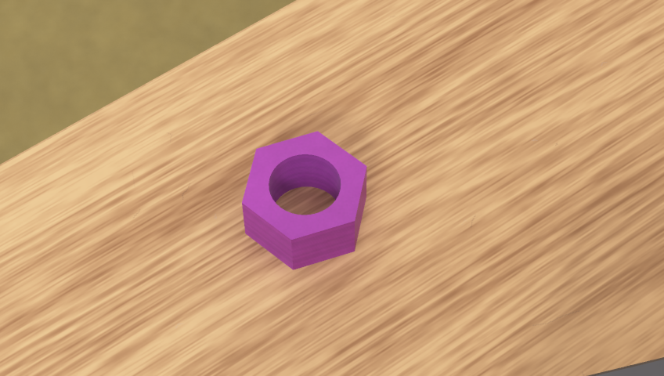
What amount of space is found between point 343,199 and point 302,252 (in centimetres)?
1.9

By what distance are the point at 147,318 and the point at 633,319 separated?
0.135 metres

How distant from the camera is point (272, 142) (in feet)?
1.499

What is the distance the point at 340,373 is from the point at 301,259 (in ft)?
0.115

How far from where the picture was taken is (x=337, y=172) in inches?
16.99

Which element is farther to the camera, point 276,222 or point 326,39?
point 326,39

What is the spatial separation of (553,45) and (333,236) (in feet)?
0.339

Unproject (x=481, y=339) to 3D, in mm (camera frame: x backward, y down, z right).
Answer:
(-421, 42, 41)

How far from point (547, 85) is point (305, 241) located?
9.8cm

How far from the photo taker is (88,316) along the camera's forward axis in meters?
0.426

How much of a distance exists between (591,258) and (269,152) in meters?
0.096

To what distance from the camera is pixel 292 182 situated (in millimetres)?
445

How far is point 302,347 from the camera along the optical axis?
420mm

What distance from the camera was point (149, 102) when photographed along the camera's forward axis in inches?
18.32

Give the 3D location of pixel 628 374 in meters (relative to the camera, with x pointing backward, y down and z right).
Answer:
(-0.308, 0.038, 0.060)

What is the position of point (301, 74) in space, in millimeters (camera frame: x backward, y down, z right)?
(-470, -35, -10)

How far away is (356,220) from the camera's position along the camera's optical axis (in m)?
0.427

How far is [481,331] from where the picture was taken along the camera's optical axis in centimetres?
42.2

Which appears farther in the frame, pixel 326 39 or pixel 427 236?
pixel 326 39

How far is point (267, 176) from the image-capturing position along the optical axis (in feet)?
1.410

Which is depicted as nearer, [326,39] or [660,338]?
[660,338]
